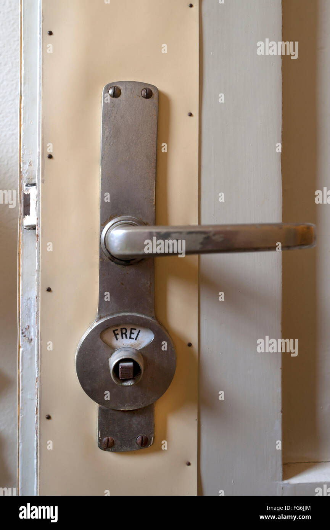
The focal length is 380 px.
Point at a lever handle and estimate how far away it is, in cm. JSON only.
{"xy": [200, 238], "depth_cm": 21.8}
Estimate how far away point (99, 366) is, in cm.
26.6
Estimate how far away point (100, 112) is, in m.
0.265
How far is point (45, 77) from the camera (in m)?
0.261
